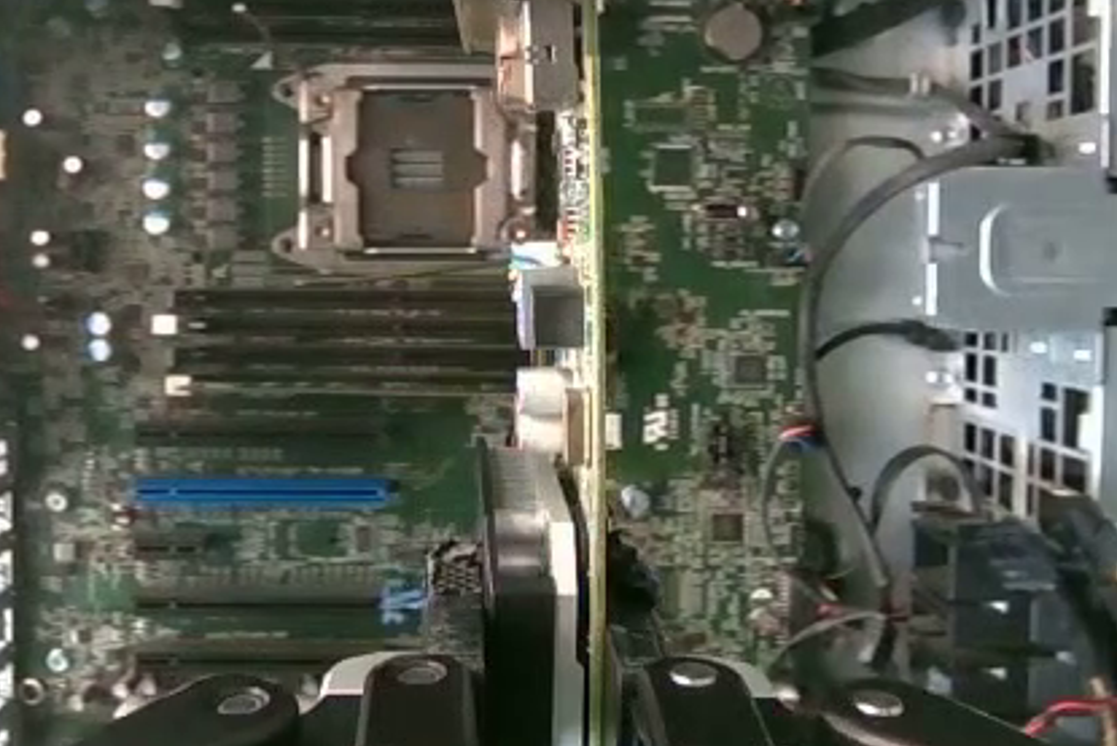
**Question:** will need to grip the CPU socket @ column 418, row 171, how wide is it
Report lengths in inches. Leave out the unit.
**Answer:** 3.3

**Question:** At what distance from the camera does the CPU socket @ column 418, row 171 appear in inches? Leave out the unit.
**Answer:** 15.0

